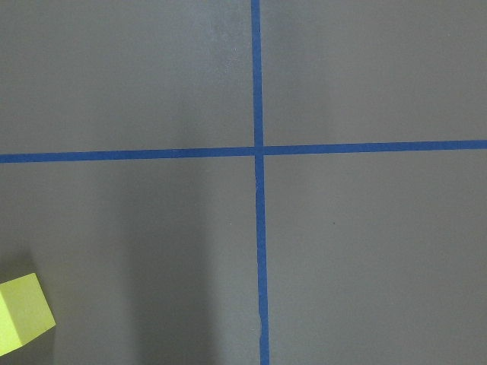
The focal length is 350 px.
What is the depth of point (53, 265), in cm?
39.1
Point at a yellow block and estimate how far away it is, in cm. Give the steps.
Pixel: (26, 315)
Opposite edges: (5, 283), (28, 341)
Size in the image = sqrt((28 - 5)^2 + (341 - 283)^2) = 62 px
Real size ≈ 6.1 cm
Depth = focal length * real size / size in the image = 350 * 6.1 / 62 = 34.4 cm
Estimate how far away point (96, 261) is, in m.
0.391
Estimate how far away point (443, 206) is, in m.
0.393
